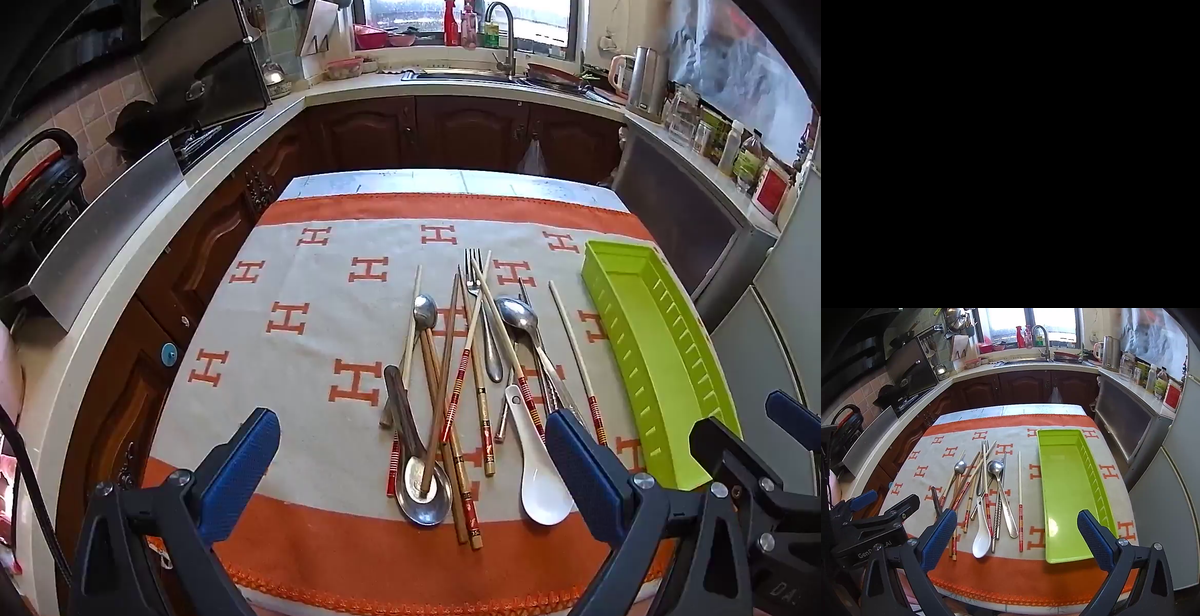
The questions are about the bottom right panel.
What's the range from the camera to point (1026, 392)? 949 millimeters
hey which is further back, the white spoon at (982, 541) or the lime green tray at (1067, 498) the lime green tray
Please compute the straight-line distance between point (1026, 392) and the lime green tray at (1067, 498). 917 millimeters
Which is the more distant of point (1066, 564) and the grey cabinet at (1126, 427)? the grey cabinet at (1126, 427)
Which has the larger distance to the camera, point (1091, 470) or point (1019, 440)? point (1019, 440)
